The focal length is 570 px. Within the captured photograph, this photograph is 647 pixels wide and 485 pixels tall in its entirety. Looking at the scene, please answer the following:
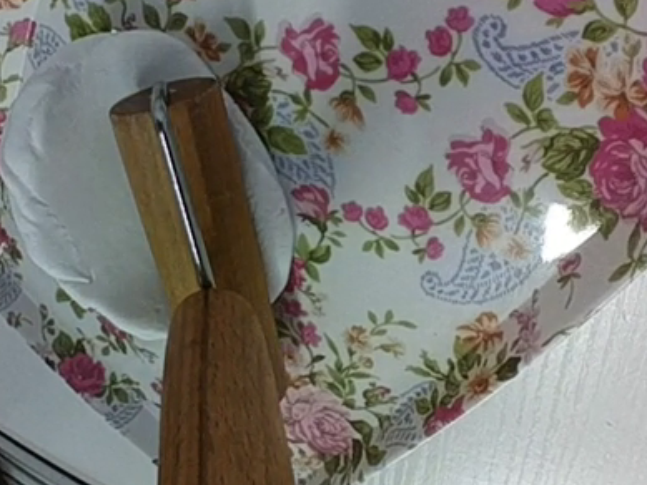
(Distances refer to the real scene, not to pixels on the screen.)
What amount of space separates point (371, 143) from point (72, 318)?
0.572ft

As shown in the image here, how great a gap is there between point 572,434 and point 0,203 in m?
0.255

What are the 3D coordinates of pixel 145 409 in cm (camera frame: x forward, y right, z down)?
(25.6, -8.3, 8.0)

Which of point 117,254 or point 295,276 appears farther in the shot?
point 295,276

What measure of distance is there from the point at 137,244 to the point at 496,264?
100mm

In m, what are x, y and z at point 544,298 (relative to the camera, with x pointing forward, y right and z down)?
(0.147, 0.060, 0.015)

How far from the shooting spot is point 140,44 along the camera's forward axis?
0.144 meters

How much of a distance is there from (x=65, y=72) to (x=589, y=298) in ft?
0.503

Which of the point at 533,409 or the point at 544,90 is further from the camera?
the point at 533,409

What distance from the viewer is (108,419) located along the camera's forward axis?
260 mm

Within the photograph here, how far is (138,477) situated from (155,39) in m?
0.258

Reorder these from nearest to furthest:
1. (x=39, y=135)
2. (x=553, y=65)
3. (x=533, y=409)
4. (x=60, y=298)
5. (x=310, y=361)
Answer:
1. (x=553, y=65)
2. (x=39, y=135)
3. (x=533, y=409)
4. (x=310, y=361)
5. (x=60, y=298)

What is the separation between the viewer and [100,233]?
0.157 meters

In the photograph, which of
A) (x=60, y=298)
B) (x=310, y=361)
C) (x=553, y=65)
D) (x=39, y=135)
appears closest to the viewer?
(x=553, y=65)

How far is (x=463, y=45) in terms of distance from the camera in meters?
0.128

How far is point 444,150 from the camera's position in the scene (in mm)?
142

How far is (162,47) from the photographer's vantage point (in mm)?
146

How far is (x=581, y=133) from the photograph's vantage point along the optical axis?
125 mm

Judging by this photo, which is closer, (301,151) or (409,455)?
(301,151)

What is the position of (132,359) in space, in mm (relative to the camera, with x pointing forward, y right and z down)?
(242, -84, 53)

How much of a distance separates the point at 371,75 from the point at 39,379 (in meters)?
0.270

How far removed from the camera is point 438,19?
0.417 ft

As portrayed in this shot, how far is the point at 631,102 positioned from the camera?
0.383 ft
